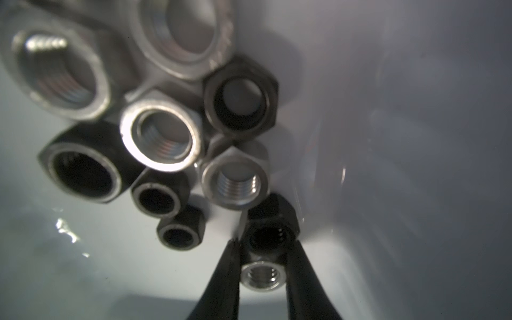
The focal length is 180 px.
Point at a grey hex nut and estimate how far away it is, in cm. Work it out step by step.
Pixel: (68, 62)
Edges: (46, 110), (82, 17)
Size in pixels = sqrt((82 - 46)**2 + (110 - 17)**2) = 100 px
True size ~ 2.7 cm
Distance = focal length * true size / size in pixels = 180 * 2.7 / 100 = 4.9 cm
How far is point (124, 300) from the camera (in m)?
0.110
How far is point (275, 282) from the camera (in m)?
0.086
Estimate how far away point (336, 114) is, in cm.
6.6
